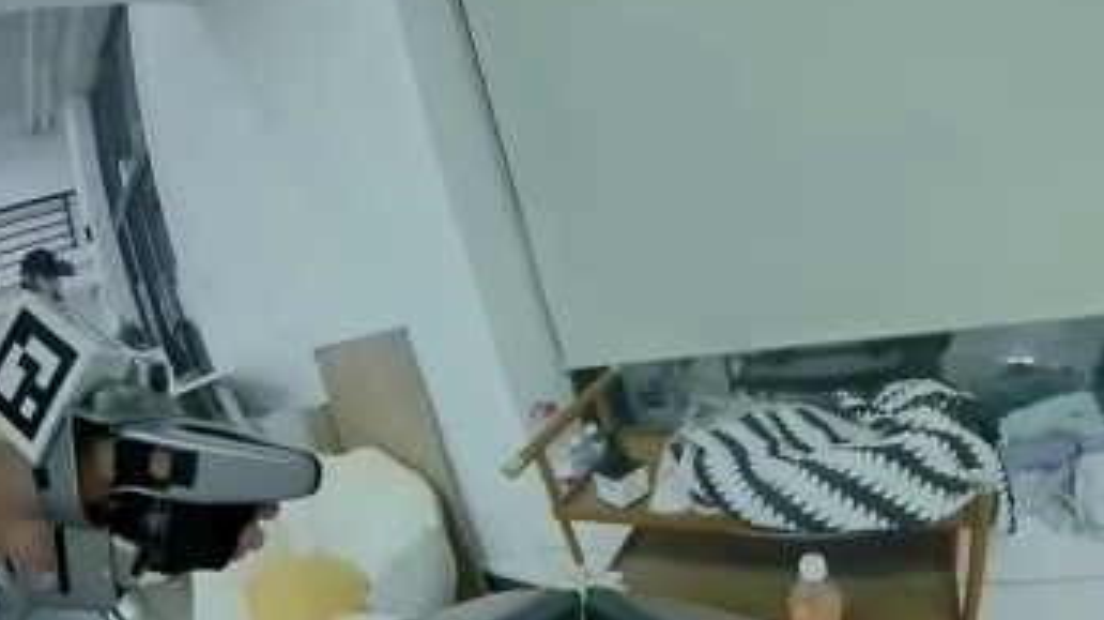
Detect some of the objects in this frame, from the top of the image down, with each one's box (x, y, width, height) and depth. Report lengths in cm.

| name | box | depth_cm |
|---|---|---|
| brown wooden board | [315, 328, 170, 270] | 157.3 |
| clothes pile | [668, 379, 346, 154] | 53.2 |

